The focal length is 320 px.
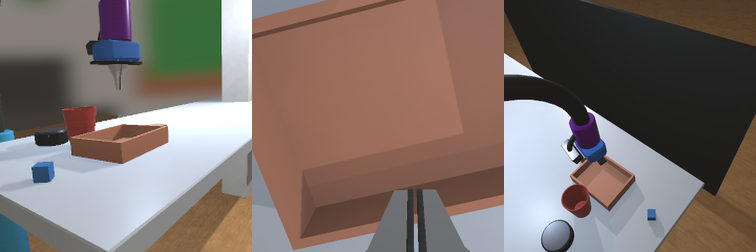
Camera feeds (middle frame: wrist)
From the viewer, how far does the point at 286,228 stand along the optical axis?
20.1cm

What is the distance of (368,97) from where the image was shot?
8.13 inches

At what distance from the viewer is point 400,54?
19.6cm

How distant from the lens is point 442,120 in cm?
20.6

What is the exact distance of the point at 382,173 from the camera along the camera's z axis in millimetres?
222

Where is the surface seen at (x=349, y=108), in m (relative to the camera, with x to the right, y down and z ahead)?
(-0.018, -0.011, 0.210)

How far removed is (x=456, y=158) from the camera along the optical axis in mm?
213

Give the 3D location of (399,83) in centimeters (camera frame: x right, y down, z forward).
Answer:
(1.3, -2.7, 20.2)

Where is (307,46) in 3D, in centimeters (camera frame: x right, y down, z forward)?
(-4.2, -4.8, 20.1)

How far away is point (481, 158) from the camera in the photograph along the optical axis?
0.693 feet

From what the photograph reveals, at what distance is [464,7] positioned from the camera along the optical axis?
0.603ft

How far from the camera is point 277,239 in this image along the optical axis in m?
0.25
